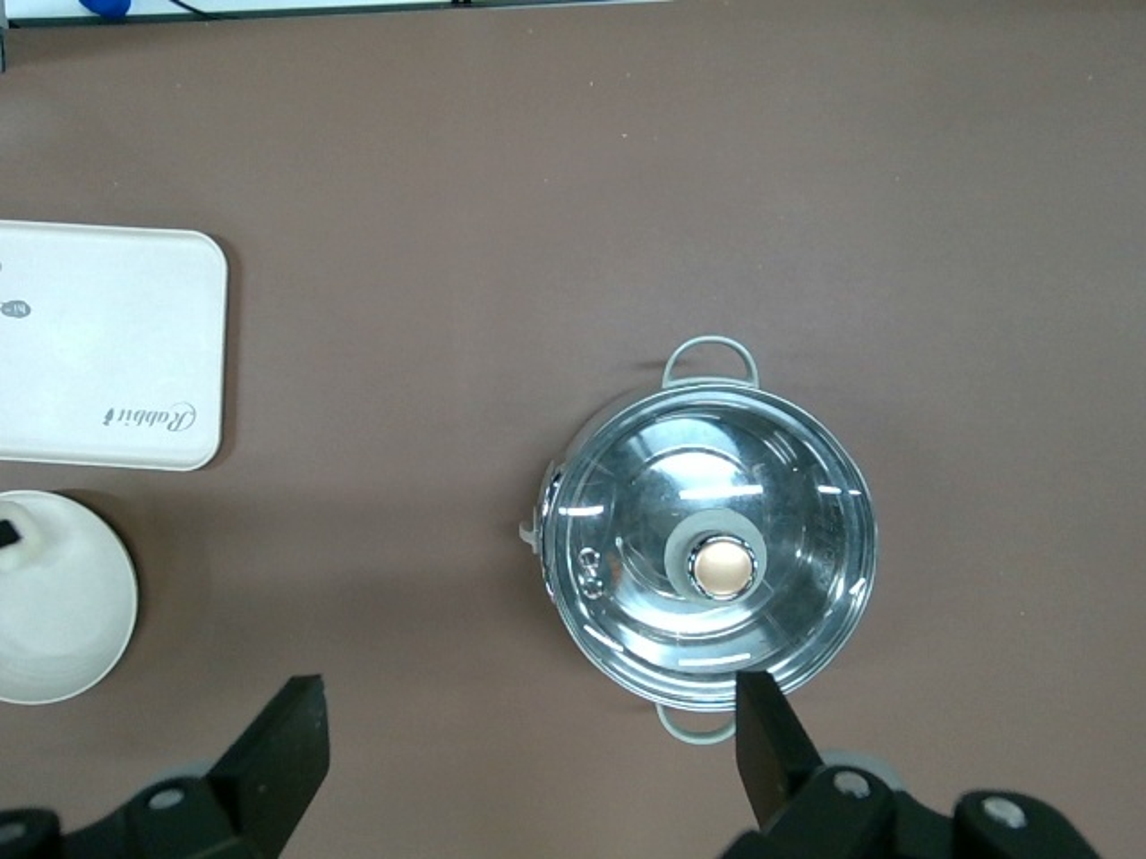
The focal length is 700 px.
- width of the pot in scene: 9.7 inches
